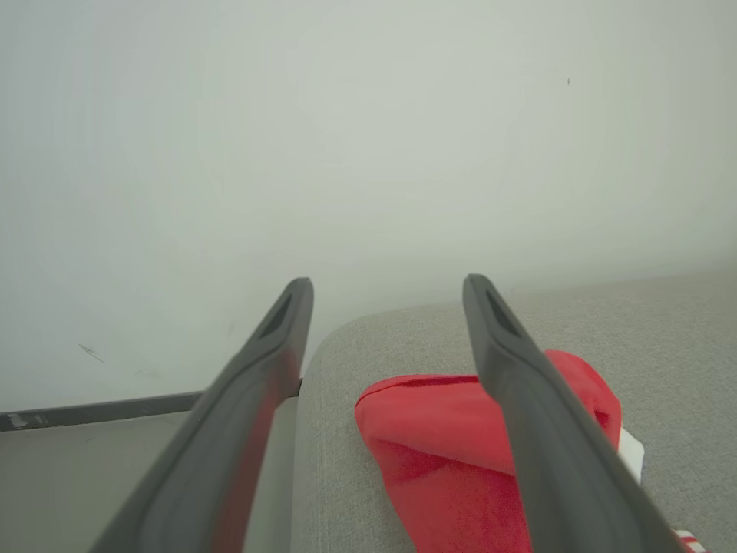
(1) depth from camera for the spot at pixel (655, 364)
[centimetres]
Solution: That's 36.4 cm.
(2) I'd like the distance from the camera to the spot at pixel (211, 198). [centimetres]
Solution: Maybe 63.4 cm.
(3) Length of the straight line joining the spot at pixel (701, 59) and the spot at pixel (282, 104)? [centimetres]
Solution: It's about 72.5 cm.
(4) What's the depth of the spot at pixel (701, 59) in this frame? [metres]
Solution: Somewhere near 0.637 m.
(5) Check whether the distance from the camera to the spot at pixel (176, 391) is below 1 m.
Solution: yes
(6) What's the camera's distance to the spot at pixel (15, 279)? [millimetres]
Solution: Estimated at 645 mm.
